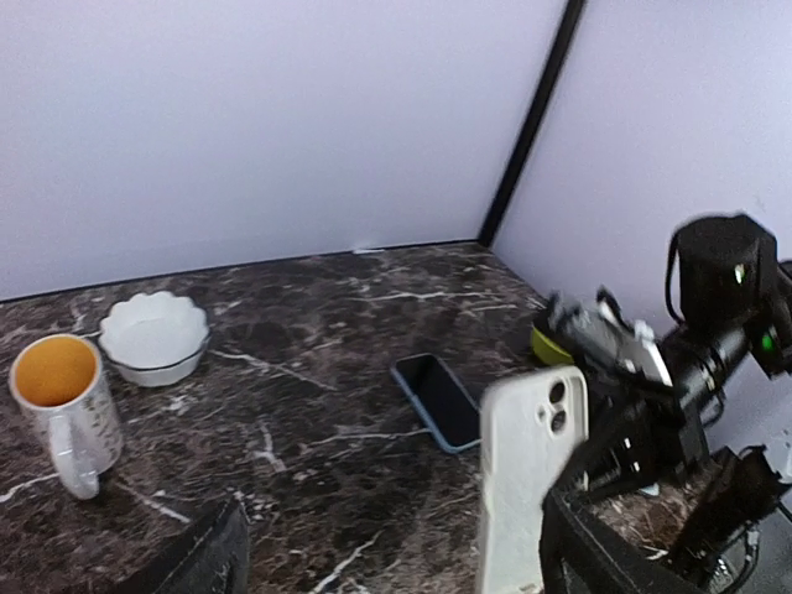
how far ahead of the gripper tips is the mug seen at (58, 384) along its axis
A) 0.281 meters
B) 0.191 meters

B

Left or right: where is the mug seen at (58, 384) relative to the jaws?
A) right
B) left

B

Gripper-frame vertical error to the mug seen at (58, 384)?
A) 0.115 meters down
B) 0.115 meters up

A

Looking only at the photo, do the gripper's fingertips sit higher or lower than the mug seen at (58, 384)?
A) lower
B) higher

A

